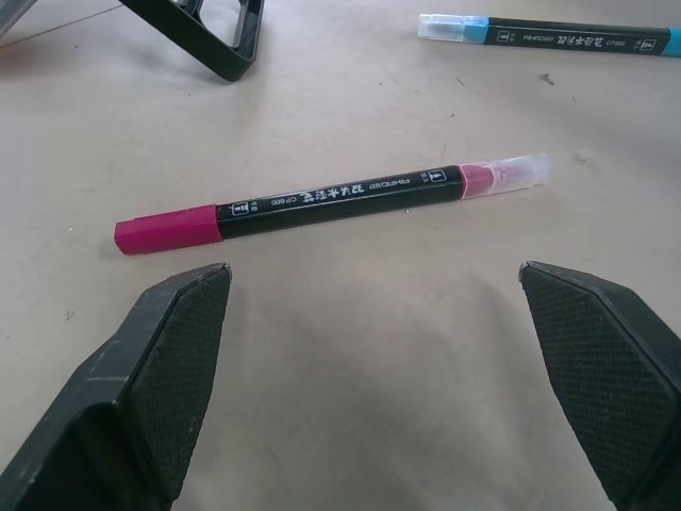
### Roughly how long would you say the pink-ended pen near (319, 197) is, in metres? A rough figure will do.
0.14 metres

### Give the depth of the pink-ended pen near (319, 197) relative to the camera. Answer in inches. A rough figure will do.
5 inches

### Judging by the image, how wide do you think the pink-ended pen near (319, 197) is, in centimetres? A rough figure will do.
1 centimetre

